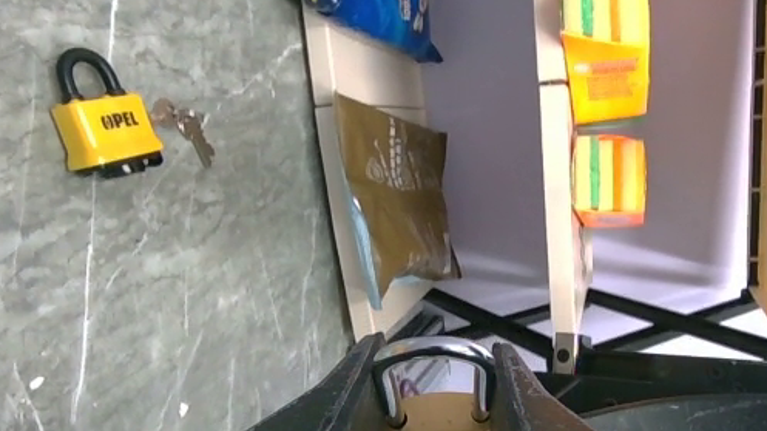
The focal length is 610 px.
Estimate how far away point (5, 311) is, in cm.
29.8
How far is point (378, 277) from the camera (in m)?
0.543
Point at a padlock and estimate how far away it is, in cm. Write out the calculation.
Location: (107, 133)
Endpoints: (83, 48), (120, 175)
Apparent size = √((120 − 83)² + (175 − 48)²) = 132 px
Physical size ≈ 7.0 cm
Distance from the camera = focal length × physical size / apparent size = 610 × 7.0 / 132 = 32.3 cm
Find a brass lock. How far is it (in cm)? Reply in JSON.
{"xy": [432, 427], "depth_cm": 15.4}
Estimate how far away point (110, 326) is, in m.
0.355
